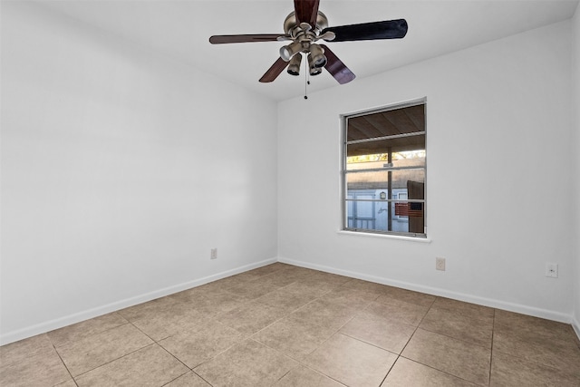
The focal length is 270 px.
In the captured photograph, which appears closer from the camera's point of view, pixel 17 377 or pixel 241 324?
pixel 17 377

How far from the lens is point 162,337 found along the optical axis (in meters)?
2.08

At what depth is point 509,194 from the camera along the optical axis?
255 centimetres

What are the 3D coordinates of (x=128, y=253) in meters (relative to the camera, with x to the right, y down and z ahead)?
(-1.58, 0.58, 2.69)

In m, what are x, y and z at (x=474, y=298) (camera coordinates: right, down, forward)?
(1.83, 1.04, 2.72)

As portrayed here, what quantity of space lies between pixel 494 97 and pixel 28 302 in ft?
14.3

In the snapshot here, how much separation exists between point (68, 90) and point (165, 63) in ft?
3.25

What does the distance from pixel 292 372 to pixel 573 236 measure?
8.29 feet

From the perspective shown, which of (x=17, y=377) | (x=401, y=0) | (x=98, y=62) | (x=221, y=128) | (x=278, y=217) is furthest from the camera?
(x=278, y=217)

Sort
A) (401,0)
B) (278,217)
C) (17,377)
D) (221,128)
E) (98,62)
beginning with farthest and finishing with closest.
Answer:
(278,217) → (221,128) → (98,62) → (401,0) → (17,377)

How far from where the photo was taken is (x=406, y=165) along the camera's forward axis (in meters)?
3.29

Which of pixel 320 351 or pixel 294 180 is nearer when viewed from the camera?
pixel 320 351

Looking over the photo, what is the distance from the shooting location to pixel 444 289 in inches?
114

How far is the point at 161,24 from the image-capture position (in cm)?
244

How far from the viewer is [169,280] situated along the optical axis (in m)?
3.01

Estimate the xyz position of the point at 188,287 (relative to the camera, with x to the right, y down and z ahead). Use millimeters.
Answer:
(-1163, 1085, 3162)

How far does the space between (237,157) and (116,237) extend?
1.74 metres

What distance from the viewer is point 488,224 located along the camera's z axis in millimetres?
2656

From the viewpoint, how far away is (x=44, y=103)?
2182 millimetres

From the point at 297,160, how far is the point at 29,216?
3.00 meters

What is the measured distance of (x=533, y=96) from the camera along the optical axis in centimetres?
245

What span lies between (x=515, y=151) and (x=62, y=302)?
4.16m

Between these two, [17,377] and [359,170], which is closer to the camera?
[17,377]
